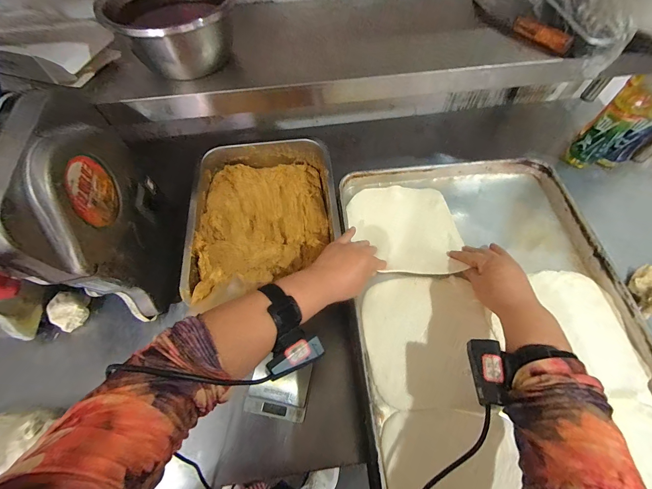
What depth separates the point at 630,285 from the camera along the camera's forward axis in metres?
0.599

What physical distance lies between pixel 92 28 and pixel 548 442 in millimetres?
803

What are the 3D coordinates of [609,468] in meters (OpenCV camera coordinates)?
(0.225, 0.178, 0.237)

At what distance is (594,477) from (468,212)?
0.405m

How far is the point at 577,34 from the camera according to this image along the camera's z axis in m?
0.468

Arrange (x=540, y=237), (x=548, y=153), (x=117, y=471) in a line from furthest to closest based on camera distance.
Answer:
(x=548, y=153)
(x=540, y=237)
(x=117, y=471)

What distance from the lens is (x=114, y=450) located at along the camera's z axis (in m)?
0.217

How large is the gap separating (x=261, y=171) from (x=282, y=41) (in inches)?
9.50

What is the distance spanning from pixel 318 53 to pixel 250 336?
0.491 meters

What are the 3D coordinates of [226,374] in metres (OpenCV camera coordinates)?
(-0.099, 0.129, 0.298)

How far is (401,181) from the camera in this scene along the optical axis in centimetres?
57.1

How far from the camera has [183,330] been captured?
0.973 ft

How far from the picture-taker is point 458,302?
18.02 inches

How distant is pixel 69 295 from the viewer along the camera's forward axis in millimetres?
575

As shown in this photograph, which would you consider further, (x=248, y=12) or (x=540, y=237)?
(x=248, y=12)

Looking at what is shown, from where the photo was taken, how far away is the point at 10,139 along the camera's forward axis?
0.325 meters

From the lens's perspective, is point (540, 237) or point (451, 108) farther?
point (451, 108)

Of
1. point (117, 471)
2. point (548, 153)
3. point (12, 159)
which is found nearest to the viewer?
point (117, 471)

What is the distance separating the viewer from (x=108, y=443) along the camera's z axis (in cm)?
21.8

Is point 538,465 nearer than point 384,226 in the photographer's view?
Yes

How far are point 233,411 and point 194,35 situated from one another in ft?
1.944

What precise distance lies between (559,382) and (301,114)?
82.0 cm

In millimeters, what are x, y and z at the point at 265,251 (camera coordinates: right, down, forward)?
(-112, 14, 555)
